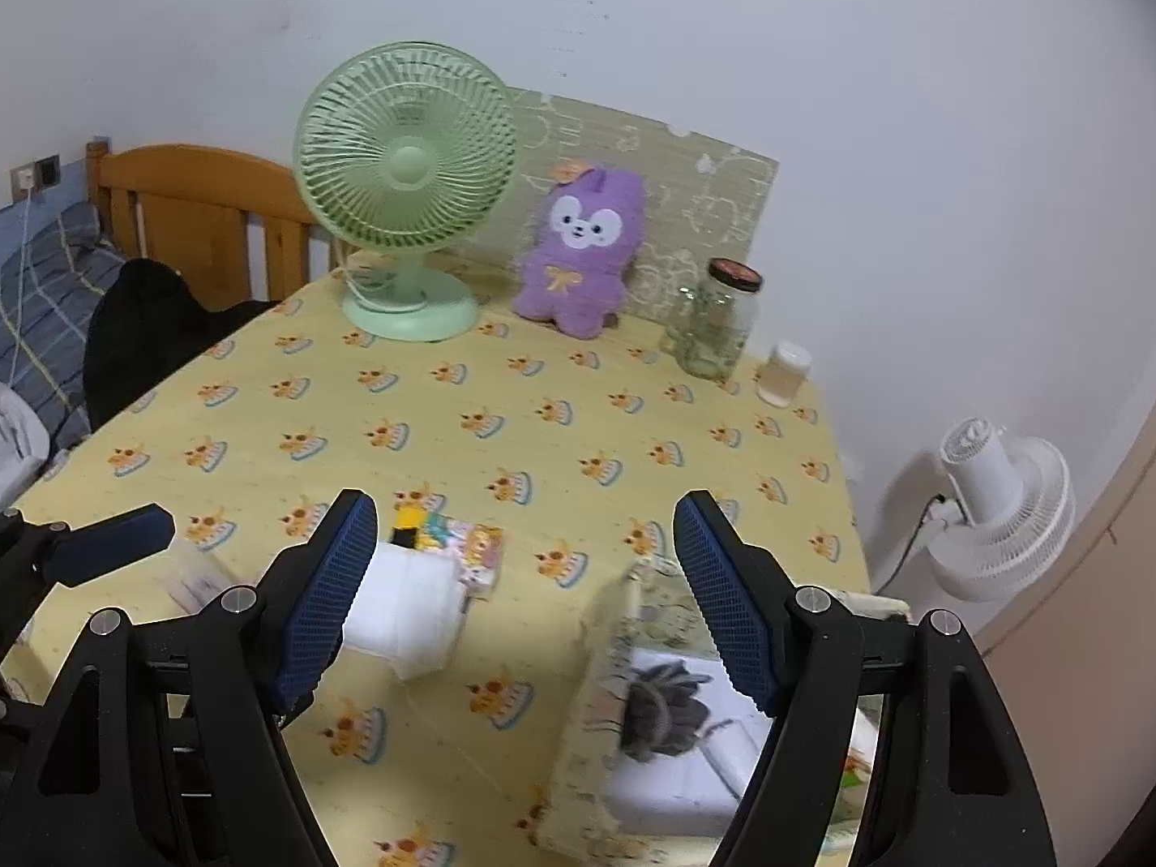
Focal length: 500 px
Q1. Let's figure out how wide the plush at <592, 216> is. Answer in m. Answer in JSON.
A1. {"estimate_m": 0.119}

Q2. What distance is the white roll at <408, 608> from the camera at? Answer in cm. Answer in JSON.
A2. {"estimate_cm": 25.9}

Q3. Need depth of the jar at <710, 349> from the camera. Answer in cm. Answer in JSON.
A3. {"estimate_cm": 58.6}

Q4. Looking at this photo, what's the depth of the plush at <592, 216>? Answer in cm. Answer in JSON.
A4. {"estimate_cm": 59.1}

